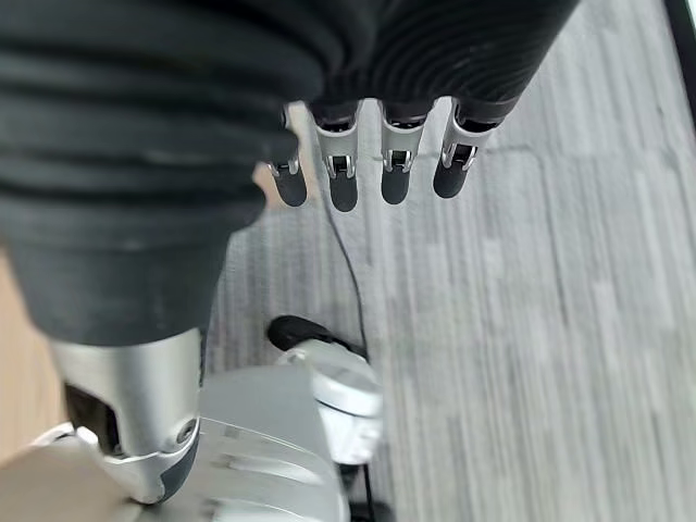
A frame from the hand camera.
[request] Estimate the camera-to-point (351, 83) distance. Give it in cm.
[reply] The depth is 7.6 centimeters.
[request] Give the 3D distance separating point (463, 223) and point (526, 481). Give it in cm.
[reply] ~45.9 centimeters
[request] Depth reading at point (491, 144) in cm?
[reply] Estimated at 67.0 centimeters.
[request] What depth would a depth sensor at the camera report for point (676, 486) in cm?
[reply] 57.2 centimeters or so.
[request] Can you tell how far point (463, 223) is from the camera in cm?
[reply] Somewhere near 64.7 centimeters.
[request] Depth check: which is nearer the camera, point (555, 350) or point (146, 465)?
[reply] Pretty sure it's point (146, 465).
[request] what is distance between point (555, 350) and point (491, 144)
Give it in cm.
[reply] I get 40.5 centimeters.
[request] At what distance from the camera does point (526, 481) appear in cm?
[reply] It's about 57.8 centimeters away.
